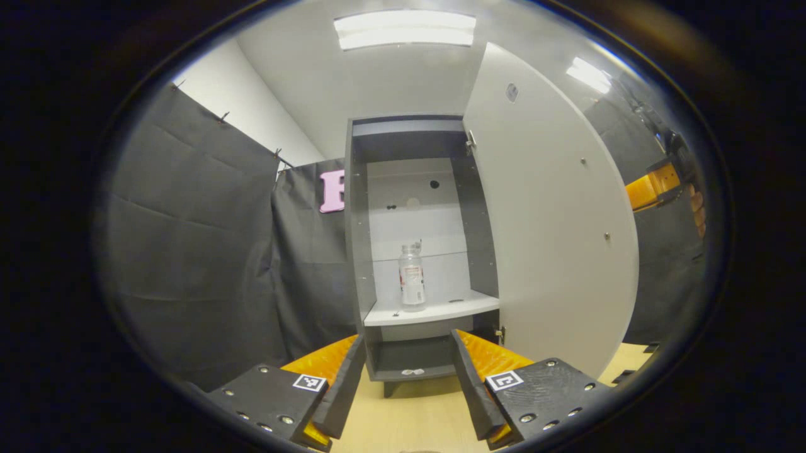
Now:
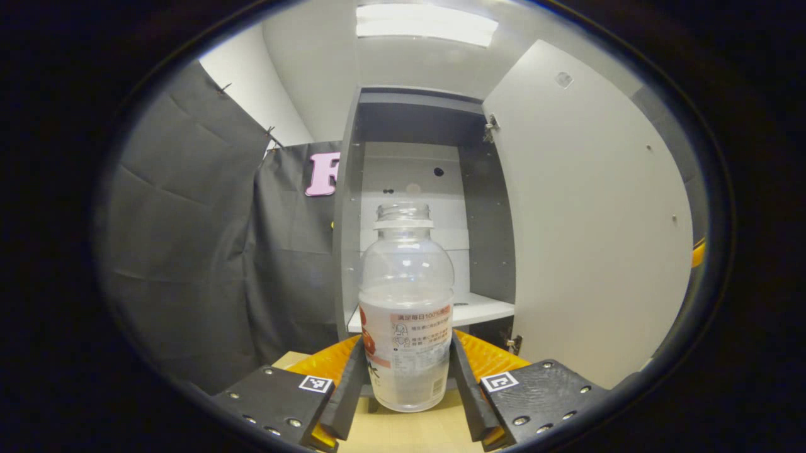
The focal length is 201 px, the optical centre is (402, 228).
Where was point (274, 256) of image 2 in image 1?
[299, 269]
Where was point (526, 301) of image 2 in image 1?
[507, 297]
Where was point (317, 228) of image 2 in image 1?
[334, 241]
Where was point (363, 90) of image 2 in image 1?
[354, 122]
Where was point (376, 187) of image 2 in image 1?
[381, 205]
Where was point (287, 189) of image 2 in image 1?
[302, 207]
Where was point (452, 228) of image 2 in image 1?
[450, 234]
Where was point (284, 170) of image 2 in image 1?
[297, 190]
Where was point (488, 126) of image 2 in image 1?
[468, 143]
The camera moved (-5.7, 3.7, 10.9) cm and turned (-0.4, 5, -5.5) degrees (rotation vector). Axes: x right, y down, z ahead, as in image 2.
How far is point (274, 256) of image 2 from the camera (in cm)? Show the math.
Match in image 1: (299, 269)
Lens distortion: too large to triangulate
Estimated depth ≈ 91.0 cm
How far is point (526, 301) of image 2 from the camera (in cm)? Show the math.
Match in image 1: (507, 297)
Lens distortion: too large to triangulate
Estimated depth ≈ 34.1 cm
